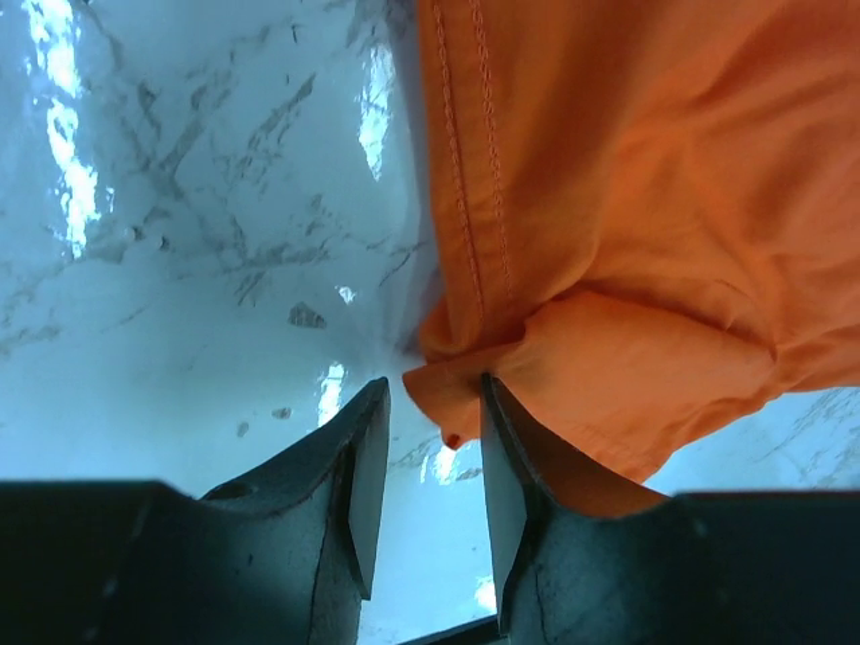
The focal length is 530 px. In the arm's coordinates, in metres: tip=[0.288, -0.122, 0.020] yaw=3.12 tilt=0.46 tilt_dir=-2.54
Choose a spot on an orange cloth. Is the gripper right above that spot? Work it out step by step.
Orange cloth: at (647, 161)
Where the gripper would land: (430, 387)
Gap right in the image ≈ 0.062 m
Gap up in the image ≈ 0.057 m
Image right, in the arm's axes = (cos(yaw), sin(yaw)) = (cos(3.12), sin(3.12)) = (-1.000, 0.022)
Image up, in the arm's axes = (-sin(yaw), cos(yaw)) = (-0.022, -1.000)
Move = gap right * image right + gap up * image up = 0.062 * (-1.000, 0.022) + 0.057 * (-0.022, -1.000) = (-0.063, -0.056) m
New position = tip + move = (0.288, -0.122) + (-0.063, -0.056) = (0.225, -0.178) m
Distance to move = sqrt((-0.063)^2 + (-0.056)^2) = 0.084 m
Lined up (within 0.02 m)? 0.084 >= 0.02, so no
